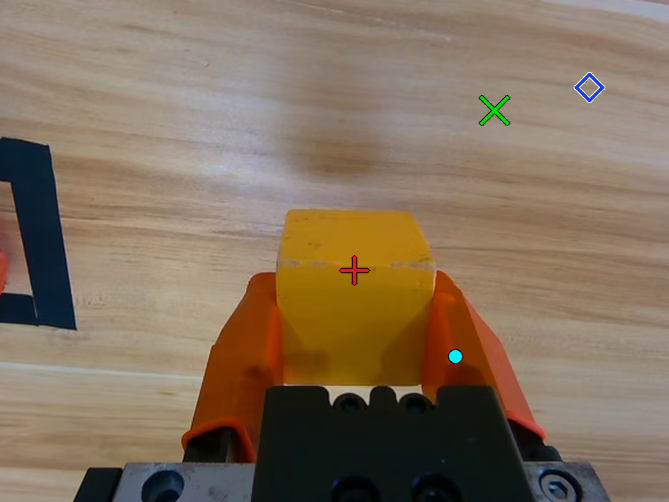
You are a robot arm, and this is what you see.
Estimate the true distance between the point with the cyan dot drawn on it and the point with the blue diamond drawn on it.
About 6 inches
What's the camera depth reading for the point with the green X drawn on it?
About 8 inches
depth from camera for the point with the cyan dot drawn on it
About 4 inches
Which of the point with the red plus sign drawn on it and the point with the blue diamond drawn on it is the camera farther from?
The point with the blue diamond drawn on it
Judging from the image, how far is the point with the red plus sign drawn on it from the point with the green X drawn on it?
About 5 inches
